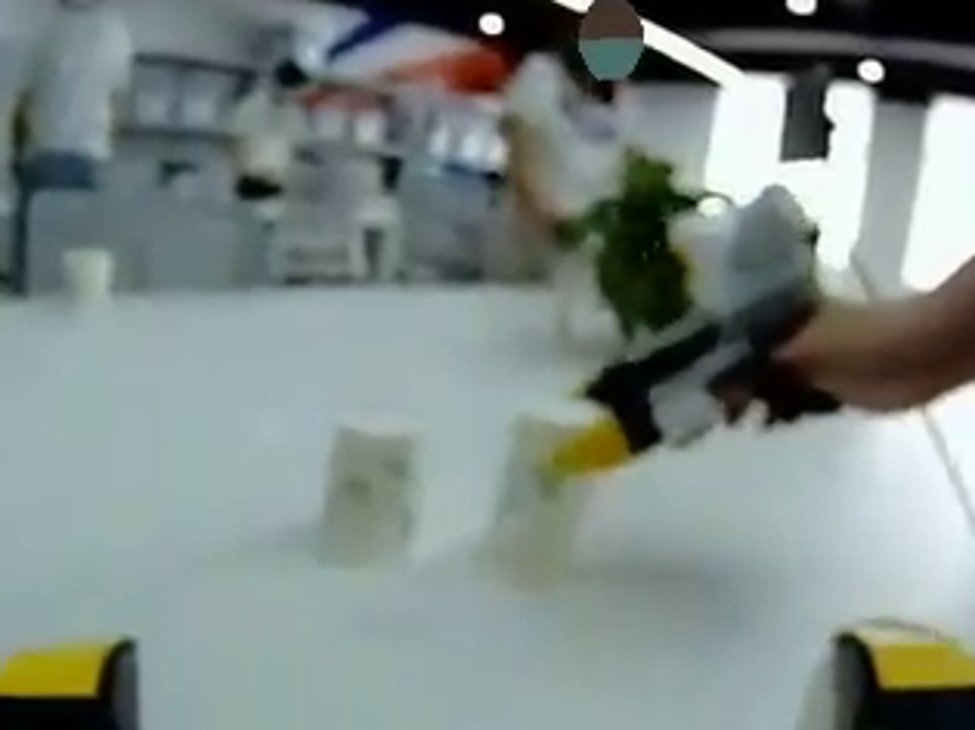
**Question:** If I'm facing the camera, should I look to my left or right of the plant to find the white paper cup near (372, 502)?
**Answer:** Right

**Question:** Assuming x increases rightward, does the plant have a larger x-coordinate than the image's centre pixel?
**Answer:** Yes

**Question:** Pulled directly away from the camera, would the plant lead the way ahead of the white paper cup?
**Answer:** Yes

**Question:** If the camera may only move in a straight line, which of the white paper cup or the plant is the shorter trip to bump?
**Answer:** The white paper cup

